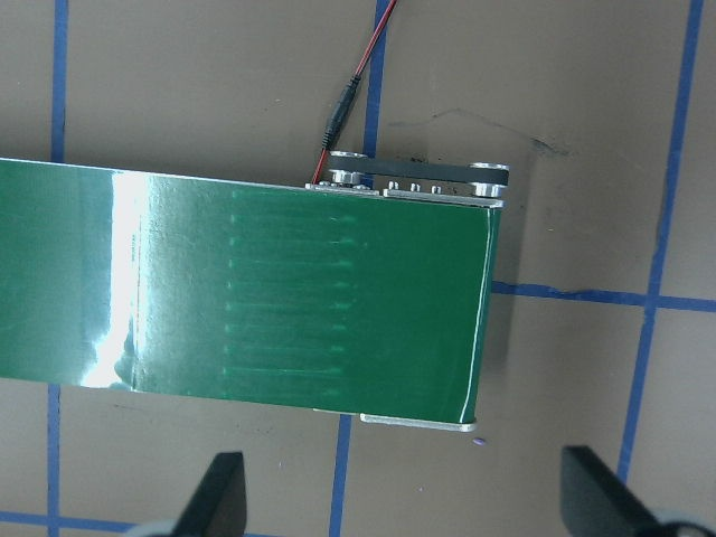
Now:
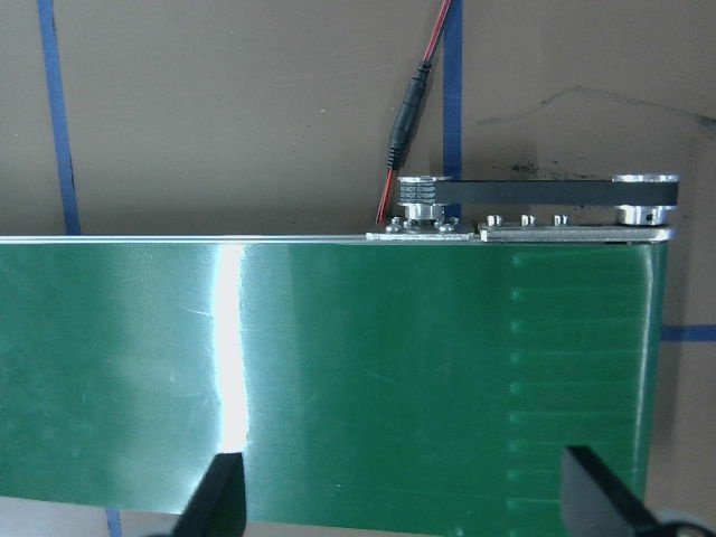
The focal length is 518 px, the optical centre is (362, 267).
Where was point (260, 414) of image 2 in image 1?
[210, 312]
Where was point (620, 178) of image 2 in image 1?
[474, 165]
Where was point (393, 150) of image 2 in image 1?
[327, 135]
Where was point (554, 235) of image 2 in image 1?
[430, 197]
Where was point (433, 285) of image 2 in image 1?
[348, 224]
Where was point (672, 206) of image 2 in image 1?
[504, 186]
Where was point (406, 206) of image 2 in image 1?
[334, 172]
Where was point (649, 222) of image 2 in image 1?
[490, 194]
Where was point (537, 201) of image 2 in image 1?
[423, 177]
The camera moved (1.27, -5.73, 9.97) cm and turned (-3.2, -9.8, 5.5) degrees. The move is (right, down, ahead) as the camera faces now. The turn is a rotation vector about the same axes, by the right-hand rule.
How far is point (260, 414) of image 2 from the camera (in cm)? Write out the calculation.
Same point in image 1: (210, 312)
Lens distortion: small
Corrected for the turn = (210, 312) rotated by (3.2, 9.8, -5.5) degrees = (306, 292)
Disparity in y = 292 − 414 = -122 px
Pixels from centre = 292 − 267 = 25 px
Depth = (focal length × move down − pixels from centre × move ahead) ÷ disparity = (518 × (-5.73) − 25 × 9.97) ÷ (-122) = (-2968.14 − 249.25) ÷ (-122) = -3217.39 ÷ (-122) = 26.4 cm
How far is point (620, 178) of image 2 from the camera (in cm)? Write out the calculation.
Same point in image 1: (474, 165)
Lens distortion: small
Corrected for the turn = (474, 165) rotated by (3.2, 9.8, -5.5) degrees = (561, 113)
Disparity in y = 113 − 178 = -65 px
Pixels from centre = 113 − 267 = -154 px
Depth = (focal length × move down − pixels from centre × move ahead) ÷ disparity = (518 × (-5.73) − (-154) × 9.97) ÷ (-65) = (-2968.14 − (-1535.38)) ÷ (-65) = -1432.76 ÷ (-65) = 22.0 cm
